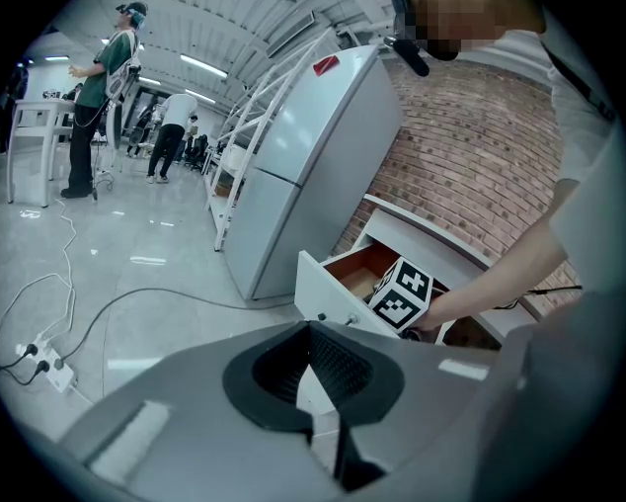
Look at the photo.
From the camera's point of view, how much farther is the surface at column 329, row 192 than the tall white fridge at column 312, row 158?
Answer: 6.8 inches
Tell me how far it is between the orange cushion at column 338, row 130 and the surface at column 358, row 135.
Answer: not in frame
